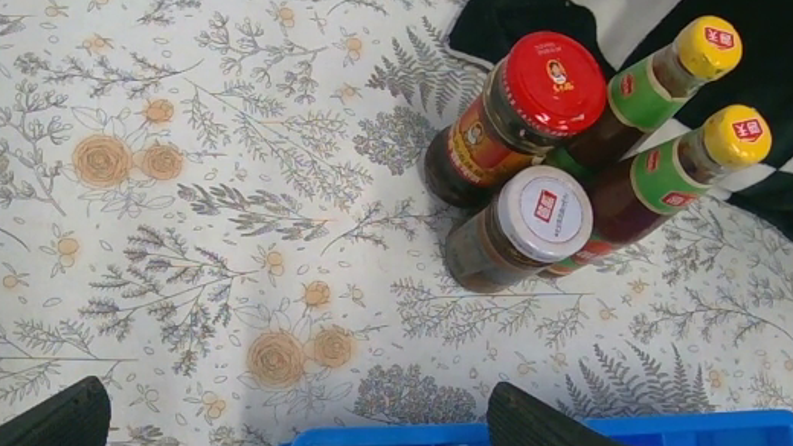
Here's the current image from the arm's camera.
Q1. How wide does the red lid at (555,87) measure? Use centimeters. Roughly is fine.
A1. I'd put it at 6 cm.

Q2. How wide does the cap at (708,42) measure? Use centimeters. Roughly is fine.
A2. I'd put it at 3 cm.

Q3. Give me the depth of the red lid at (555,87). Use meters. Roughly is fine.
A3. Roughly 0.38 m.

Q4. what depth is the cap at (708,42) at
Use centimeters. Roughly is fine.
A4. About 35 cm.

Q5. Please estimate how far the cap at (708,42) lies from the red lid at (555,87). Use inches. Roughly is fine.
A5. 3 in

